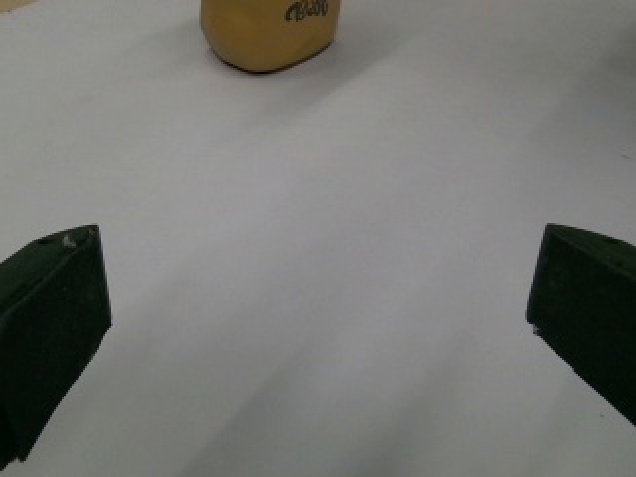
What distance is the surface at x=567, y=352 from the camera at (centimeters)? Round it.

Around 9 cm

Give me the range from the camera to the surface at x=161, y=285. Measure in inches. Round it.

Around 6 in

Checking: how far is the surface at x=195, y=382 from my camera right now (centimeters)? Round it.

Around 13 cm

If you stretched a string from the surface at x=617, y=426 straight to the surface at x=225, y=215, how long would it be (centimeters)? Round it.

Around 15 cm

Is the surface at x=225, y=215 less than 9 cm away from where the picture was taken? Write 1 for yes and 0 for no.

0

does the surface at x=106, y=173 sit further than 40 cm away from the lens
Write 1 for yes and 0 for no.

0

